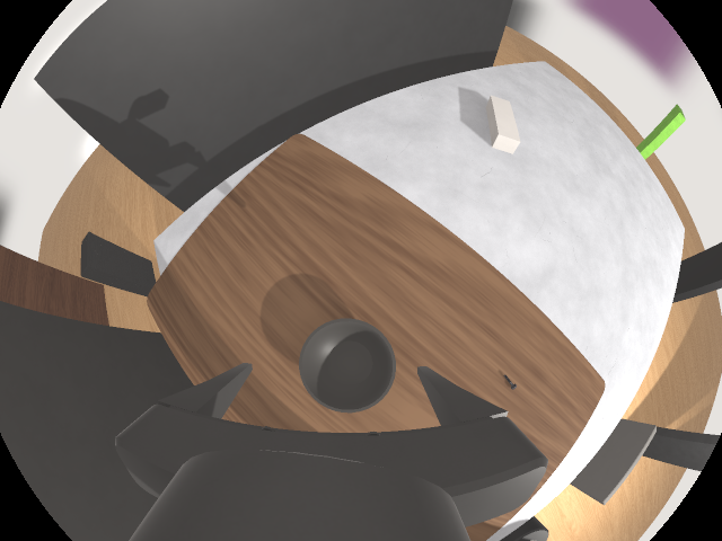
the depth at the bowl at (348, 365), in centimeters? No need to be exact. Use a full sentence.
Looking through the camera, the bowl at (348, 365) is about 24 centimetres away.
the depth at point (142, 253), in centimeters? No need to be exact. Use a full sentence.
Looking through the camera, point (142, 253) is about 125 centimetres away.
the depth at the block at (502, 125), in centimeters? No need to be exact. Use a full sentence.
Looking through the camera, the block at (502, 125) is about 29 centimetres away.
